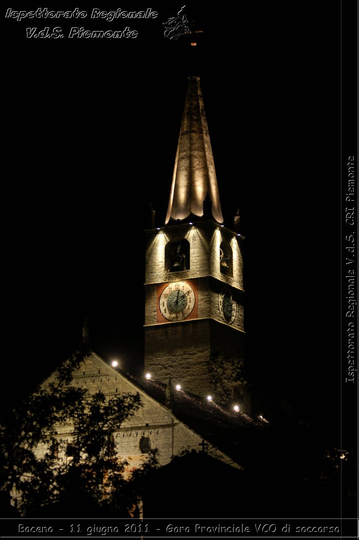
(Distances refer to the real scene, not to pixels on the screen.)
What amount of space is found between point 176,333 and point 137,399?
68.9 feet

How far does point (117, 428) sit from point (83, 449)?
529 cm

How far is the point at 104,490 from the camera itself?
181 feet

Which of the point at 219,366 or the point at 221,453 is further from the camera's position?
the point at 219,366

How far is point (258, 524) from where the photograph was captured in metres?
52.8

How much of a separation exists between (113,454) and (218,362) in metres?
23.0

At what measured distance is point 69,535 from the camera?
50500mm

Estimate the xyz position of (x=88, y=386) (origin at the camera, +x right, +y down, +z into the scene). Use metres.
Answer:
(-4.46, 5.71, 65.12)

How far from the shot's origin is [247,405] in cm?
7688

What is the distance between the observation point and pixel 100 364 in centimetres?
6531

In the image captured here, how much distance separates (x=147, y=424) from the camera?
6309 cm

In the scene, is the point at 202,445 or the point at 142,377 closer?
the point at 202,445

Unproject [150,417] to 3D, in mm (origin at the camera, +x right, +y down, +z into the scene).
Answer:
(-1399, 7014, 63156)

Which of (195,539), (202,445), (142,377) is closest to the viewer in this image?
(195,539)

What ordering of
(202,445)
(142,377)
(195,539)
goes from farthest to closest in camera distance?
(142,377) > (202,445) > (195,539)

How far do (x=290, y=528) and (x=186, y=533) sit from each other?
4518 millimetres

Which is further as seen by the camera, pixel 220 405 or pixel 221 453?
pixel 220 405

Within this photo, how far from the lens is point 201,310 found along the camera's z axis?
79438 millimetres

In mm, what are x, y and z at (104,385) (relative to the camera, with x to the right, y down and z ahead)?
(-3670, 5620, 64812)

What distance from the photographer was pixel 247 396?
76.8 meters

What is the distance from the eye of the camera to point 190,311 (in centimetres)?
7988

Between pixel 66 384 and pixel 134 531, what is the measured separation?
419 inches

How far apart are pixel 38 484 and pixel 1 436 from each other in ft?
9.91
